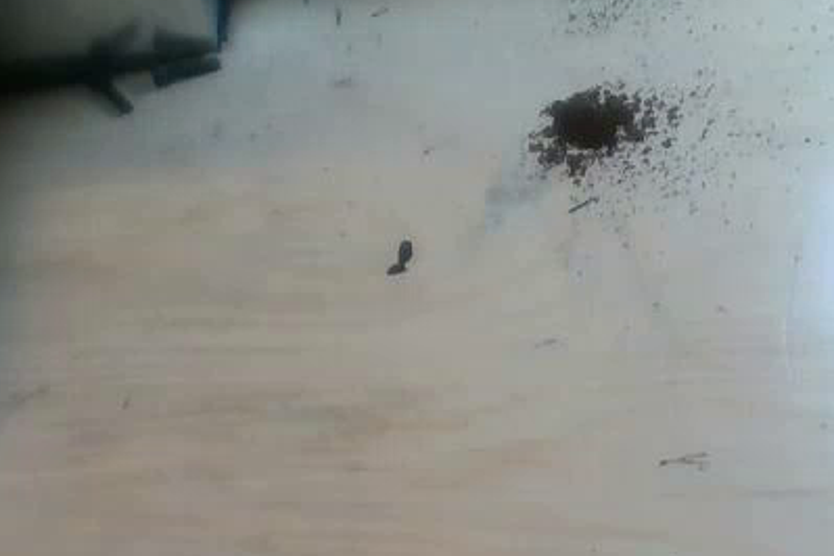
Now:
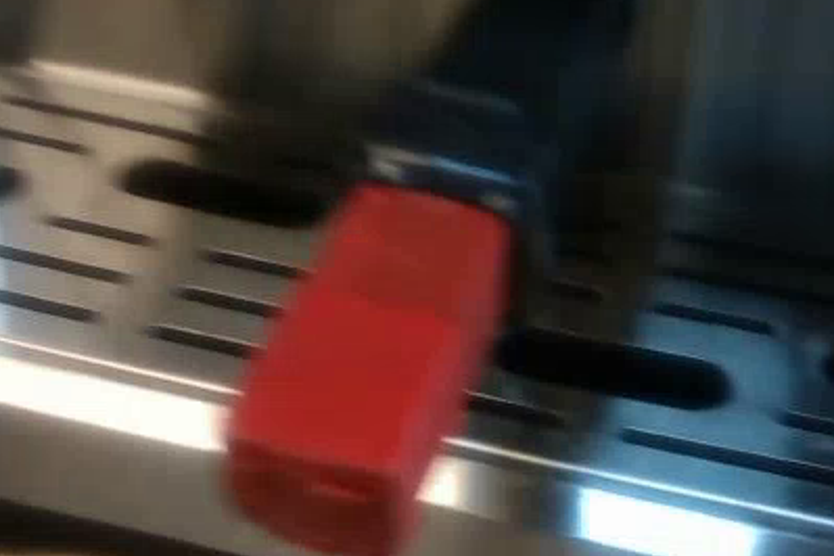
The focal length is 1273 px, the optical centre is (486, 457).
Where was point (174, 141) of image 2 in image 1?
out of view
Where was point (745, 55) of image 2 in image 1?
out of view
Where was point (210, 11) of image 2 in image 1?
out of view
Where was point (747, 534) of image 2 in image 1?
out of view
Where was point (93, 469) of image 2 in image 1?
out of view
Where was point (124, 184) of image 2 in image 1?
out of view
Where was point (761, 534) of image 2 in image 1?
out of view
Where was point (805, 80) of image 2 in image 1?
out of view
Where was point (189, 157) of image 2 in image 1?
out of view
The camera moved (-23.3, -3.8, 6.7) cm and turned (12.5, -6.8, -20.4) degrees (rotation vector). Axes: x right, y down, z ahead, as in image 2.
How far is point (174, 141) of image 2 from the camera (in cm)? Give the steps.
Same point in image 1: out of view, so can't triangulate
Depth by eye: about 35.0 cm
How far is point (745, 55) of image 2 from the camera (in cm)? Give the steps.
Same point in image 1: out of view, so can't triangulate
Depth by eye: about 31.6 cm
